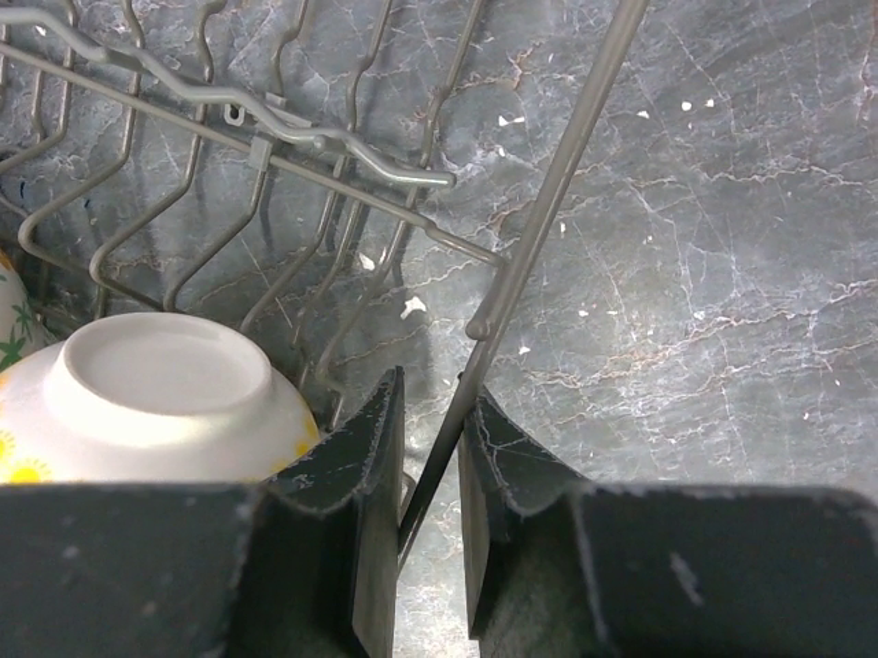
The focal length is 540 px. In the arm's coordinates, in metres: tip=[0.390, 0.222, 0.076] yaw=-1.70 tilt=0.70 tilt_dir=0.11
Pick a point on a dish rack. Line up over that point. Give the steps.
Dish rack: at (364, 178)
Where the gripper would land: (465, 339)
Offset right in the image ≈ -0.038 m
Offset up in the image ≈ 0.062 m
Image right, in the arm's axes = (cos(yaw), sin(yaw)) = (cos(-1.70), sin(-1.70)) = (-0.129, -0.992)
Image up, in the arm's axes = (-sin(yaw), cos(yaw)) = (0.992, -0.129)
Move = offset right · image right + offset up · image up = -0.038 · (-0.129, -0.992) + 0.062 · (0.992, -0.129) = (0.066, 0.030) m
Goal = tip + move = (0.390, 0.222) + (0.066, 0.030) = (0.456, 0.252) m
Distance to move = √(0.066² + 0.030²) = 0.072 m
Lined up already (within 0.02 m)? 0.072 ≥ 0.02, so no
